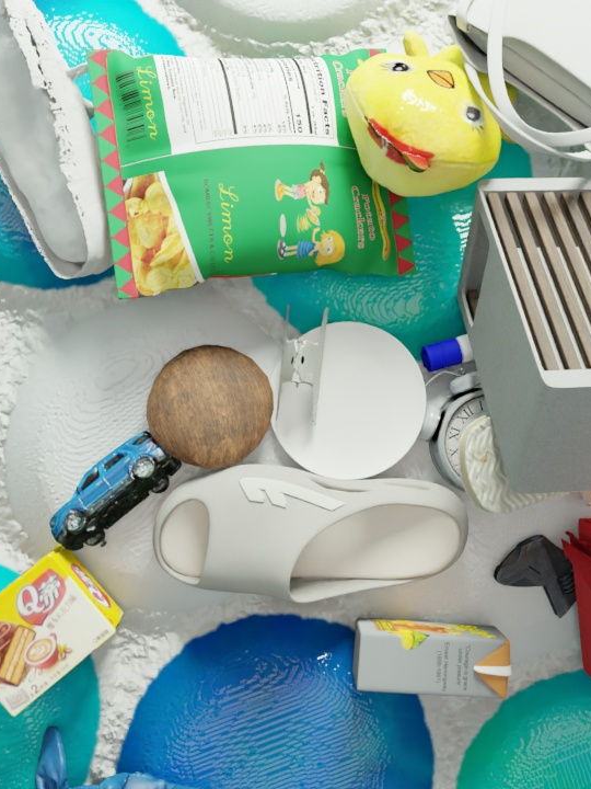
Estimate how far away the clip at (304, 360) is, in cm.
83.8
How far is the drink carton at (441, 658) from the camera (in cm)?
84.5
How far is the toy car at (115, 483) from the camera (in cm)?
82.4
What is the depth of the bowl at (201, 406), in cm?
82.4
